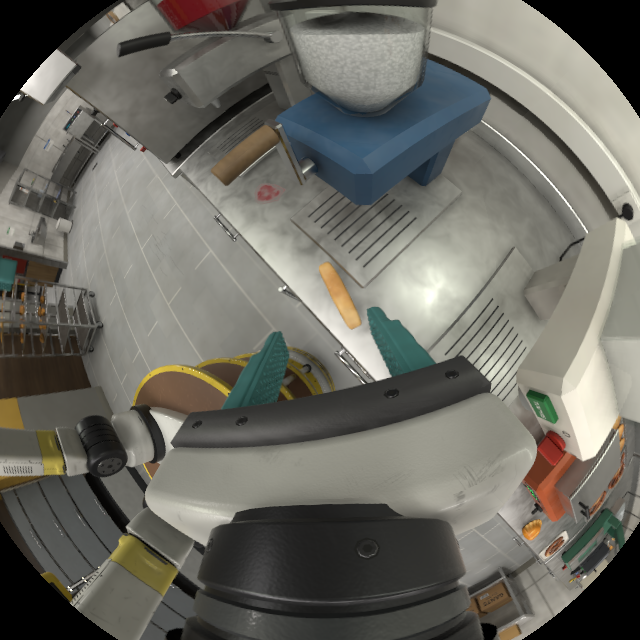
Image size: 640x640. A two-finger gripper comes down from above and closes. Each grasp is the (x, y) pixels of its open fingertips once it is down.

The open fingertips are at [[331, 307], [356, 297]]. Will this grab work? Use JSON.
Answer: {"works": true}

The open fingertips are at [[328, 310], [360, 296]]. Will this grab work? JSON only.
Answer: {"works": true}

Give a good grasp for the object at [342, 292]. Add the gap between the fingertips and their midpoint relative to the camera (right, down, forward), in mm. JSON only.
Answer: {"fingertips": [[328, 301], [353, 289]], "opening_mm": 55, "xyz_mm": [40, -47, 435]}

